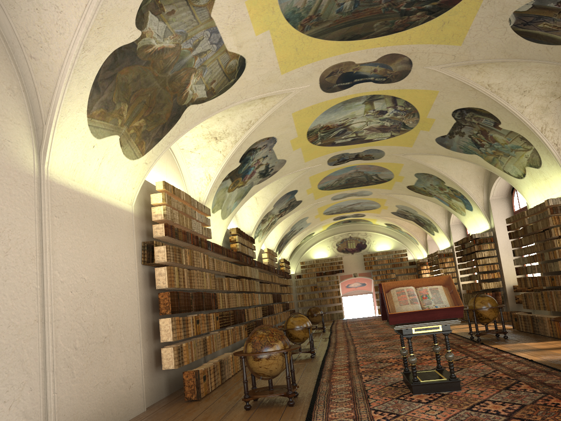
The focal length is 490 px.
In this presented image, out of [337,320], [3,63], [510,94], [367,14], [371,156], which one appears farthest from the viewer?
[337,320]

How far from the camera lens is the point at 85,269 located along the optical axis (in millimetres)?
8086

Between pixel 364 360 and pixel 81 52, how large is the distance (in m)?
10.1

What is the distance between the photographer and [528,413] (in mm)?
6433

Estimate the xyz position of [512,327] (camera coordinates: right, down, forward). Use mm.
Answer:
(8434, 3899, 17658)

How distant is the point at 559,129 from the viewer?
13626 millimetres

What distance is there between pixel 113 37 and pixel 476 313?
498 inches

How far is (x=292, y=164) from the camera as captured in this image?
18.9m

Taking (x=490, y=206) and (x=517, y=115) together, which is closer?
(x=517, y=115)

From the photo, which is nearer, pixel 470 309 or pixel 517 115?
pixel 517 115

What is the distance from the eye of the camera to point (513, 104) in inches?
524

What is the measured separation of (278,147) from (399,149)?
5862 millimetres

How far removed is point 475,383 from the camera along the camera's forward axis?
28.2 ft

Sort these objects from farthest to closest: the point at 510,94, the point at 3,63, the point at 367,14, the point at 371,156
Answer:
the point at 371,156 → the point at 510,94 → the point at 367,14 → the point at 3,63

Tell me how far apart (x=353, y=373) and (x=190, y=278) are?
4470mm

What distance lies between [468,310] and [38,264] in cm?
1264

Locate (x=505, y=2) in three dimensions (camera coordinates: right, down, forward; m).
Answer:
(4.38, -4.24, 9.46)

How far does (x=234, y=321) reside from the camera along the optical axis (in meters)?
16.1

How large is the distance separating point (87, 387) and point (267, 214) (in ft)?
52.2

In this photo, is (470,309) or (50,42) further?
(470,309)

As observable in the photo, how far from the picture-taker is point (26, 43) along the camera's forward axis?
692cm

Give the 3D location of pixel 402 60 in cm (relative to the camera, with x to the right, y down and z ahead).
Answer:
(307, -402, 1219)

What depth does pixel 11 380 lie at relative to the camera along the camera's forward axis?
612cm
